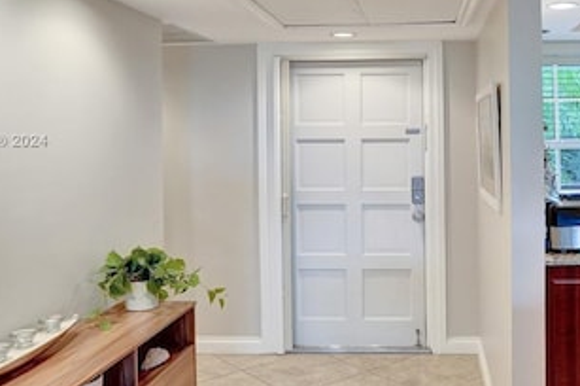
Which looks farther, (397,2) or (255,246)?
(255,246)

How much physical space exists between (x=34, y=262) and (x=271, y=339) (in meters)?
2.14

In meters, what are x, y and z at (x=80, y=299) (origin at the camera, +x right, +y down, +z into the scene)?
(-0.85, 0.44, 2.71)

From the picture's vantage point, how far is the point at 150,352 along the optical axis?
271 cm

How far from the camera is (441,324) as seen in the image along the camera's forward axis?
13.0 ft

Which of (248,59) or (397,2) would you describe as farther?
(248,59)

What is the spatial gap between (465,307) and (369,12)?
218 centimetres

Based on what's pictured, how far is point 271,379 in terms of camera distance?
3819mm

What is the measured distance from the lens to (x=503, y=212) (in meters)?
2.49

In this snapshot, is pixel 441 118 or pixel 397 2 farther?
pixel 441 118

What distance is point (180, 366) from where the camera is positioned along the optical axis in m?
2.79

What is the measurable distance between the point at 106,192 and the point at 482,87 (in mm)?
2085

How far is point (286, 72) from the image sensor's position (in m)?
4.10

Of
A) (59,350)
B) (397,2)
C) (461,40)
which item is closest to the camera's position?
(59,350)

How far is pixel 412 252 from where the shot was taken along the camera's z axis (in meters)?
4.06

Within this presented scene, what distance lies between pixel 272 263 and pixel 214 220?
20.4 inches

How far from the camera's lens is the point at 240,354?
14.1 feet

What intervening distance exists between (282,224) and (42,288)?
6.37 feet

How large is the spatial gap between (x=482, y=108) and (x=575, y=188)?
122 cm

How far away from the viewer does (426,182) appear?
3901 millimetres

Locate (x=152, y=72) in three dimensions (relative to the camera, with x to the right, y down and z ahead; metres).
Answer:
(-0.71, -0.66, 3.23)

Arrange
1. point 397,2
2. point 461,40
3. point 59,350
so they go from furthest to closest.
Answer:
point 461,40 > point 397,2 > point 59,350

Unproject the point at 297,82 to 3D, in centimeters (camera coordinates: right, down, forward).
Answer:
(7, -81, 414)
